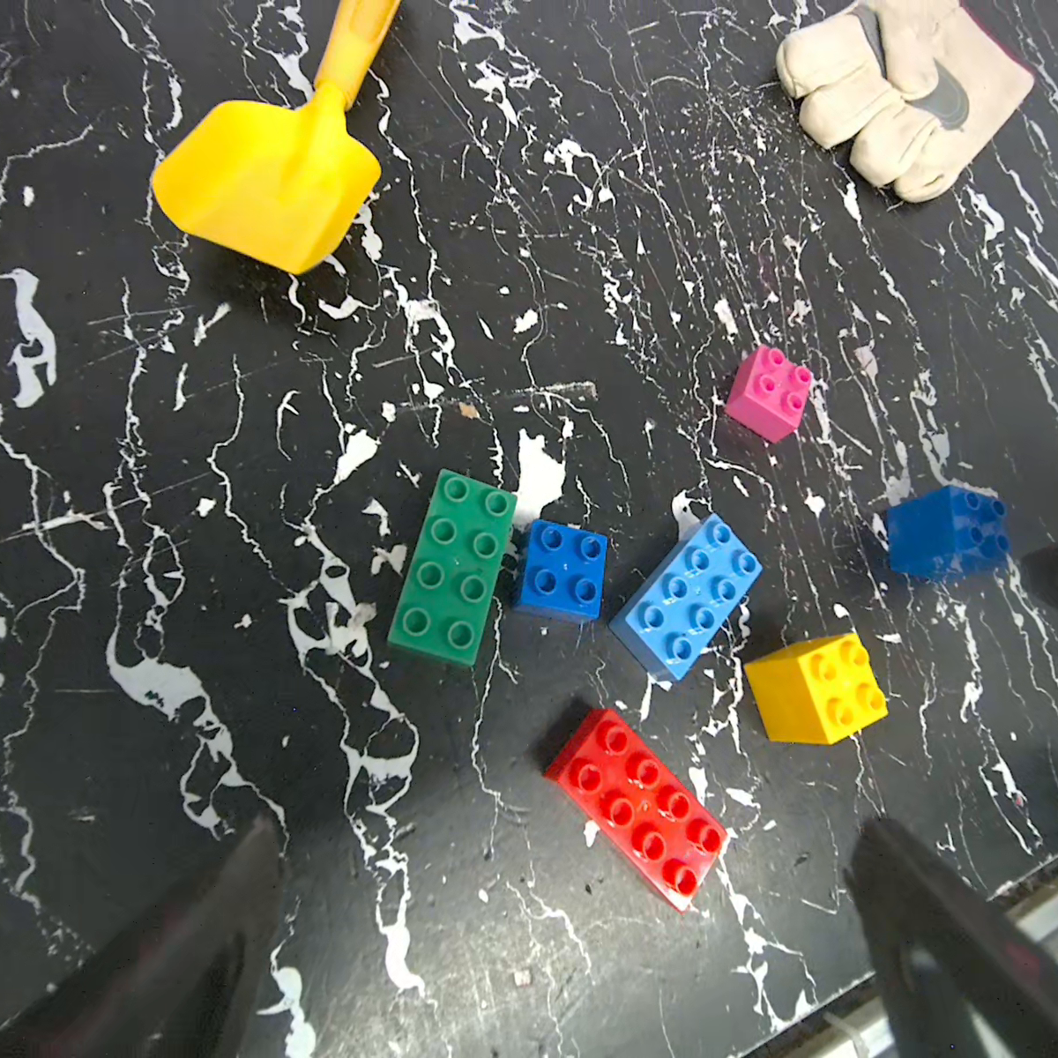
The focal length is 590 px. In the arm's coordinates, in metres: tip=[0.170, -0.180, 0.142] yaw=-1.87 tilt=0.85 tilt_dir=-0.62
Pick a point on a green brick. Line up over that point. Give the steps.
Green brick: at (455, 569)
Where the gripper would land: (450, 786)
Offset right in the image ≈ -0.005 m
Offset up in the image ≈ 0.071 m
Image right, in the arm's axes = (cos(yaw), sin(yaw)) = (cos(-1.87), sin(-1.87)) = (-0.295, -0.956)
Image up, in the arm's axes = (-sin(yaw), cos(yaw)) = (0.956, -0.295)
Move = offset right × image right + offset up × image up = -0.005 × (-0.295, -0.956) + 0.071 × (0.956, -0.295) = (0.069, -0.016) m
New position = tip + move = (0.170, -0.180) + (0.069, -0.016) = (0.239, -0.196) m
Distance to move = √(0.069² + (-0.016)²) = 0.071 m
Already lined up (within 0.02 m)? 0.071 ≥ 0.02, so no
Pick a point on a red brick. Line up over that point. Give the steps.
Red brick: at (637, 806)
Where the gripper would land: (450, 786)
Offset right in the image ≈ 0.064 m
Offset up in the image ≈ -0.006 m
Image right, in the arm's axes = (cos(yaw), sin(yaw)) = (cos(-1.87), sin(-1.87)) = (-0.295, -0.956)
Image up, in the arm's axes = (-sin(yaw), cos(yaw)) = (0.956, -0.295)
Move = offset right × image right + offset up × image up = 0.064 × (-0.295, -0.956) + (-0.006) × (0.956, -0.295) = (-0.025, -0.059) m
New position = tip + move = (0.170, -0.180) + (-0.025, -0.059) = (0.145, -0.239) m
Distance to move = √((-0.025)² + (-0.059)²) = 0.064 m
Already lined up (within 0.02 m)? 0.064 ≥ 0.02, so no
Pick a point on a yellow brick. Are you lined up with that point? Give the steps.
Yellow brick: at (818, 685)
Where the gripper would land: (450, 786)
Offset right in the image ≈ 0.133 m
Offset up in the image ≈ 0.033 m
Image right, in the arm's axes = (cos(yaw), sin(yaw)) = (cos(-1.87), sin(-1.87)) = (-0.295, -0.956)
Image up, in the arm's axes = (-sin(yaw), cos(yaw)) = (0.956, -0.295)
Move = offset right × image right + offset up × image up = 0.133 × (-0.295, -0.956) + 0.033 × (0.956, -0.295) = (-0.008, -0.137) m
New position = tip + move = (0.170, -0.180) + (-0.008, -0.137) = (0.162, -0.317) m
Distance to move = √((-0.008)² + (-0.137)²) = 0.137 m
Lined up (within 0.02 m)? 0.137 ≥ 0.02, so no
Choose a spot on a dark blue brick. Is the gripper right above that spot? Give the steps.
Dark blue brick: at (561, 569)
Where the gripper would land: (450, 786)
Offset right in the image ≈ 0.035 m
Offset up in the image ≈ 0.074 m
Image right, in the arm's axes = (cos(yaw), sin(yaw)) = (cos(-1.87), sin(-1.87)) = (-0.295, -0.956)
Image up, in the arm's axes = (-sin(yaw), cos(yaw)) = (0.956, -0.295)
Move = offset right × image right + offset up × image up = 0.035 × (-0.295, -0.956) + 0.074 × (0.956, -0.295) = (0.060, -0.055) m
New position = tip + move = (0.170, -0.180) + (0.060, -0.055) = (0.230, -0.235) m
Distance to move = √(0.060² + (-0.055)²) = 0.081 m
Lined up (within 0.02 m)? 0.081 ≥ 0.02, so no
